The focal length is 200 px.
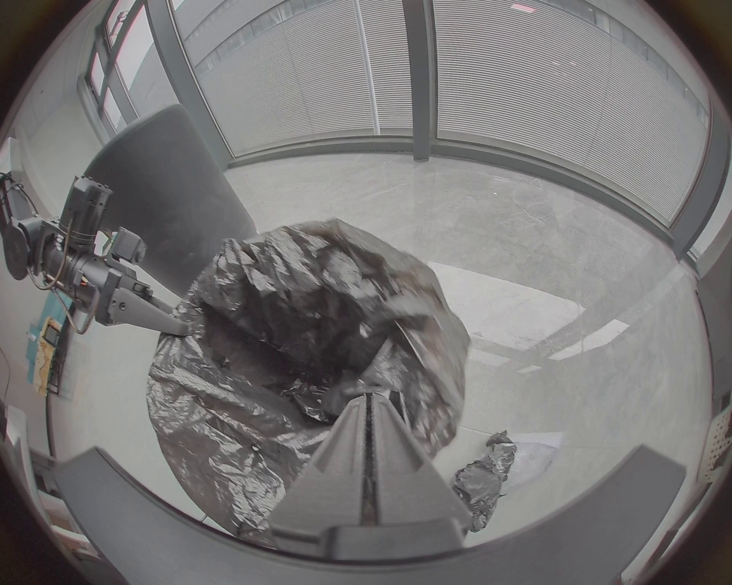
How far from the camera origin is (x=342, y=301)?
12.2 centimetres

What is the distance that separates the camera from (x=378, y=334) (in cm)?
11.4

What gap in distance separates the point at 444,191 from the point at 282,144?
3.470ft

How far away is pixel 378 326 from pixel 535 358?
0.35 m

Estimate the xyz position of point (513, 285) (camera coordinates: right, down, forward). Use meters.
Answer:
(0.309, -0.015, 0.348)

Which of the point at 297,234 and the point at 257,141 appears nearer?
the point at 297,234

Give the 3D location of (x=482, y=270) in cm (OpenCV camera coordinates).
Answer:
(24.9, -4.6, 37.9)

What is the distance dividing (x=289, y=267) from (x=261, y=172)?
46.87 inches

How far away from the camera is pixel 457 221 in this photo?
0.47 m

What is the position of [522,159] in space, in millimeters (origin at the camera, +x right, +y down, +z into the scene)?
(621, -523, 547)

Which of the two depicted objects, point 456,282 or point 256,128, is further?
point 256,128

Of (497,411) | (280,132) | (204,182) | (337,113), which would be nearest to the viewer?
(497,411)

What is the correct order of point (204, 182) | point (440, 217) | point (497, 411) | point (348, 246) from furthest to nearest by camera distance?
point (440, 217) > point (204, 182) > point (497, 411) > point (348, 246)

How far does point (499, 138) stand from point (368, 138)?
1.935 feet

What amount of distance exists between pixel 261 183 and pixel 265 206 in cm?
29.8

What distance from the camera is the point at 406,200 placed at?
54.7 cm

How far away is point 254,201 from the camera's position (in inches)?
29.22

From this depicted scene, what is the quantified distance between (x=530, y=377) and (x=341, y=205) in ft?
2.09

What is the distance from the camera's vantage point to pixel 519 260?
374 millimetres

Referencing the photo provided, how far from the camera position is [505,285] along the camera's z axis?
0.35 metres

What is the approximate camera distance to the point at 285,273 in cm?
13.2

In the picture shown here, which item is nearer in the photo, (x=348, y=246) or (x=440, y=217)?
(x=348, y=246)

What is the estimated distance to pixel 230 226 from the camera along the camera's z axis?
15.79 inches
